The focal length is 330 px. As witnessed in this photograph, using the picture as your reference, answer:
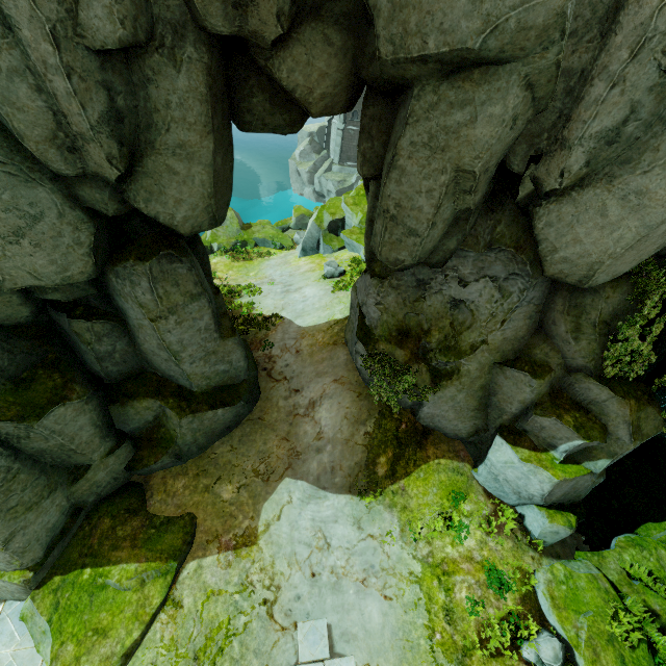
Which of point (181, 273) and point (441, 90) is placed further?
point (181, 273)

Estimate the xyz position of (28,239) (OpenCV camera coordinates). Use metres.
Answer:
(-6.20, -1.90, 6.79)

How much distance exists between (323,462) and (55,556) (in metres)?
8.04

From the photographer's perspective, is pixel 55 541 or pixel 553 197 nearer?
pixel 553 197

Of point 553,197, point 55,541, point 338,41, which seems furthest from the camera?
point 55,541

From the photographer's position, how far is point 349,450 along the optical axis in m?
11.4

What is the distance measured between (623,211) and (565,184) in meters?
1.19

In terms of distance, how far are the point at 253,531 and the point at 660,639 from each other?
10855mm

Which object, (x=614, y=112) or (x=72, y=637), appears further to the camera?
(x=72, y=637)

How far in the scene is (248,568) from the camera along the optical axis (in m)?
9.73

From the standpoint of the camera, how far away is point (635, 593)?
941cm

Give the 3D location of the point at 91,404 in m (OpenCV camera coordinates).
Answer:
(-6.85, 2.02, 9.42)

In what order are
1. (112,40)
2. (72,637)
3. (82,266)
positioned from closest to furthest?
1. (112,40)
2. (82,266)
3. (72,637)

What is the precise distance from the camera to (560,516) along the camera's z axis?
31.4 feet

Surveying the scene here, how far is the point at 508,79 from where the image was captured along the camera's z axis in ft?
16.4

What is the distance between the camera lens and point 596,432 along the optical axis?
8484 mm

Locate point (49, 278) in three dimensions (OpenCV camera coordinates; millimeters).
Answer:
(-6343, -1222, 7449)

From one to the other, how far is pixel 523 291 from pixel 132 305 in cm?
1039

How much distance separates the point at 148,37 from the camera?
17.4 feet

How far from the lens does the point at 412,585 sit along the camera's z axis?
9703mm

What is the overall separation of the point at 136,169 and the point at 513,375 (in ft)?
33.6

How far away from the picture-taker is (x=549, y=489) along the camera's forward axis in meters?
8.91

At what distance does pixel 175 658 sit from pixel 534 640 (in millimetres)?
8937
